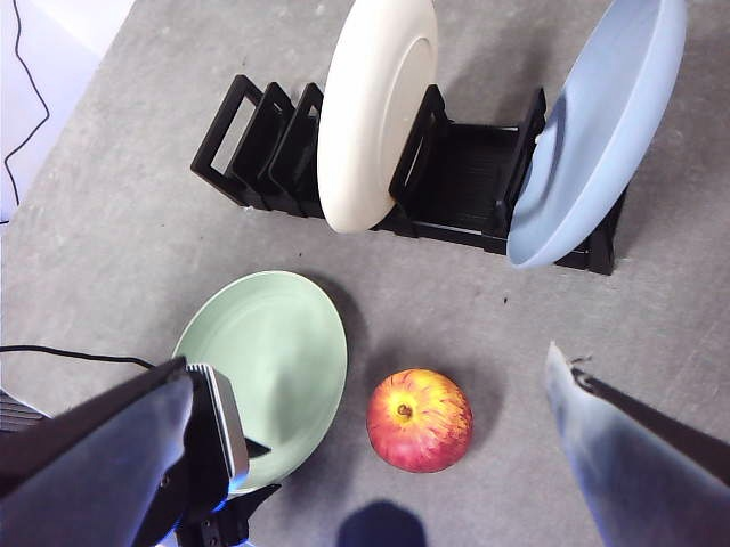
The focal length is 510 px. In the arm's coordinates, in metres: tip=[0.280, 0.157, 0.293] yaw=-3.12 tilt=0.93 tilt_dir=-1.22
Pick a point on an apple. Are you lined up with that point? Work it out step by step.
Apple: pixel (419, 418)
Going straight down, the gripper lands at: (529, 484)
Error right in the image ≈ -0.059 m
Error up in the image ≈ 0.036 m
Image right, in the arm's axes = (cos(yaw), sin(yaw)) = (cos(-3.12), sin(-3.12)) = (-1.000, -0.022)
Image up, in the arm's axes = (-sin(yaw), cos(yaw)) = (0.022, -1.000)
Move = error right · image right + error up · image up = -0.059 · (-1.000, -0.022) + 0.036 · (0.022, -1.000) = (0.060, -0.035) m
Target = tip + move = (0.280, 0.157) + (0.060, -0.035) = (0.340, 0.122) m
Length of the move = √(0.060² + (-0.035)²) = 0.069 m
Lined up (within 0.02 m)? 0.069 ≥ 0.02, so no
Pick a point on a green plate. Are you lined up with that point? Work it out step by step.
Green plate: pixel (265, 359)
Going straight down, the gripper lands at: (529, 484)
Error right in the image ≈ -0.232 m
Error up in the image ≈ 0.118 m
Image right, in the arm's axes = (cos(yaw), sin(yaw)) = (cos(-3.12), sin(-3.12)) = (-1.000, -0.022)
Image up, in the arm's axes = (-sin(yaw), cos(yaw)) = (0.022, -1.000)
Move = error right · image right + error up · image up = -0.232 · (-1.000, -0.022) + 0.118 · (0.022, -1.000) = (0.235, -0.113) m
Target = tip + move = (0.280, 0.157) + (0.235, -0.113) = (0.515, 0.044) m
Length of the move = √(0.235² + (-0.113)²) = 0.261 m
Lined up (within 0.02 m)? 0.261 ≥ 0.02, so no
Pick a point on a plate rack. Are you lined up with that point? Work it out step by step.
Plate rack: pixel (456, 184)
Going straight down, the gripper lands at: (529, 484)
Error right in the image ≈ -0.029 m
Error up in the image ≈ 0.256 m
Image right, in the arm's axes = (cos(yaw), sin(yaw)) = (cos(-3.12), sin(-3.12)) = (-1.000, -0.022)
Image up, in the arm's axes = (-sin(yaw), cos(yaw)) = (0.022, -1.000)
Move = error right · image right + error up · image up = -0.029 · (-1.000, -0.022) + 0.256 · (0.022, -1.000) = (0.035, -0.255) m
Target = tip + move = (0.280, 0.157) + (0.035, -0.255) = (0.315, -0.098) m
Length of the move = √(0.035² + (-0.255)²) = 0.257 m
Lined up (within 0.02 m)? 0.257 ≥ 0.02, so no
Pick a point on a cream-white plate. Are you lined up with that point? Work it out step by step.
Cream-white plate: pixel (376, 108)
Going straight down, the gripper lands at: (529, 484)
Error right in the image ≈ -0.045 m
Error up in the image ≈ 0.214 m
Image right, in the arm's axes = (cos(yaw), sin(yaw)) = (cos(-3.12), sin(-3.12)) = (-1.000, -0.022)
Image up, in the arm's axes = (-sin(yaw), cos(yaw)) = (0.022, -1.000)
Move = error right · image right + error up · image up = -0.045 · (-1.000, -0.022) + 0.214 · (0.022, -1.000) = (0.050, -0.213) m
Target = tip + move = (0.280, 0.157) + (0.050, -0.213) = (0.330, -0.056) m
Length of the move = √(0.050² + (-0.213)²) = 0.219 m
Lined up (within 0.02 m)? 0.219 ≥ 0.02, so no
